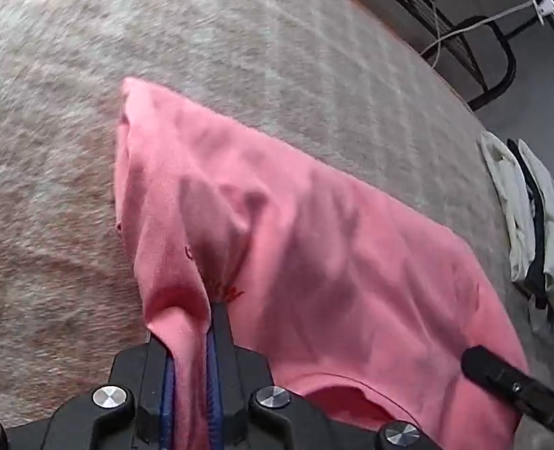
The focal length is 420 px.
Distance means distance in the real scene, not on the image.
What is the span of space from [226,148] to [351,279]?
0.281ft

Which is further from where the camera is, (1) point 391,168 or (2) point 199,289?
(1) point 391,168

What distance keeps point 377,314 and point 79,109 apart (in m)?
0.17

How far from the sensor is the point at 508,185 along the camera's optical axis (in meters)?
0.46

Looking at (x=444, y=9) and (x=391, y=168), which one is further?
(x=444, y=9)

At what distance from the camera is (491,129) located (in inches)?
57.20

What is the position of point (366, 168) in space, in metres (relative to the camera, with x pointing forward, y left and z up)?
(0.276, -0.061, 0.037)

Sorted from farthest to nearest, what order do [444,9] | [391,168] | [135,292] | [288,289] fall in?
[444,9], [391,168], [288,289], [135,292]

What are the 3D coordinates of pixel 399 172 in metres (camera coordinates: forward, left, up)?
(0.305, -0.093, 0.038)

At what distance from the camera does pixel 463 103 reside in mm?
526

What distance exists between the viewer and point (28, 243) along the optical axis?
4.94 inches

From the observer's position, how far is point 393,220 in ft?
0.76

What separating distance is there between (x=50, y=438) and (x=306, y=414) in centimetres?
5.1

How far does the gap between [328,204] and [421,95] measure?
10.82 inches

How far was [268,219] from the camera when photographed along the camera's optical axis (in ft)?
0.55

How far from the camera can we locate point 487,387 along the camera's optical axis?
8.52 inches

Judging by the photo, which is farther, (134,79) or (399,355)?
(399,355)

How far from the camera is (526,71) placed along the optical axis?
1360mm

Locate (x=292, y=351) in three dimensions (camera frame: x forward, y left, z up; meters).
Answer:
(0.166, -0.008, -0.051)

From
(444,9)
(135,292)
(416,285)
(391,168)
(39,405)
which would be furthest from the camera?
(444,9)

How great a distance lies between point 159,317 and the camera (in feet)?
0.38

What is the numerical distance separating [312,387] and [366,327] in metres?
0.05

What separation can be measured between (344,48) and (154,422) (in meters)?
0.32
